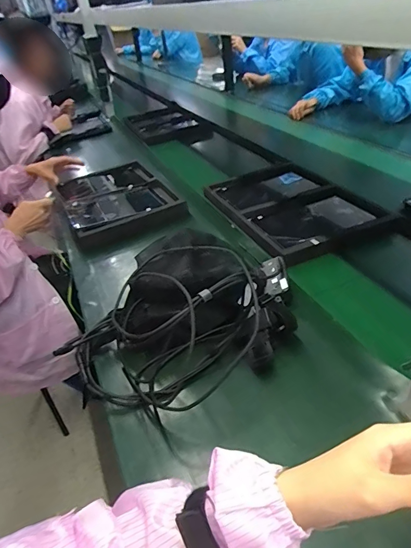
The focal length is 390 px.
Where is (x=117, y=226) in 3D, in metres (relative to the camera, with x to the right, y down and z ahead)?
(-0.220, -0.118, 0.982)

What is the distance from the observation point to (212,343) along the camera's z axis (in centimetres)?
63.8

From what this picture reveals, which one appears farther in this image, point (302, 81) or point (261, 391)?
point (302, 81)

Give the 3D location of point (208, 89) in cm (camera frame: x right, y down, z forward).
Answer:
(1.9, -104.5, 222.8)

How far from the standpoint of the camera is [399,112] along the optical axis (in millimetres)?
1419

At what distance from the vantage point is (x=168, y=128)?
5.319 ft

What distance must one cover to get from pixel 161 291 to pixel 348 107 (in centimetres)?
157.4

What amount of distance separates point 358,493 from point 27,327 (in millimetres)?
1009

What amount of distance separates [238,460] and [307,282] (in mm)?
489

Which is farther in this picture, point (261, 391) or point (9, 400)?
point (9, 400)

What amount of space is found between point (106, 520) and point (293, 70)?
2.330 meters

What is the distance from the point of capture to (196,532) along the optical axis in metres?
0.306

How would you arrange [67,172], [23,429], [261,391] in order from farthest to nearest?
[23,429]
[67,172]
[261,391]

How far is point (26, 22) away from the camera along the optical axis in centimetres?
175.3

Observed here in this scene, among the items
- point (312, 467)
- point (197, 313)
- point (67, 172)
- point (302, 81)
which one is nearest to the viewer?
point (312, 467)

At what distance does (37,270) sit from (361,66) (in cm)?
136.7

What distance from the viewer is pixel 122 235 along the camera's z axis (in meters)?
0.980

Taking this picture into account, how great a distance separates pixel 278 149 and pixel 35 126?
3.485ft

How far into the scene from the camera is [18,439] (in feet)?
4.553

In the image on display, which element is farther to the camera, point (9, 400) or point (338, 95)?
point (338, 95)

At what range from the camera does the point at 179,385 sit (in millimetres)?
597

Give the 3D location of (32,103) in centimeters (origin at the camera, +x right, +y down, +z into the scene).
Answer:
(-69.4, -68.5, 157.7)

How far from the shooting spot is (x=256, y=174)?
1.132m
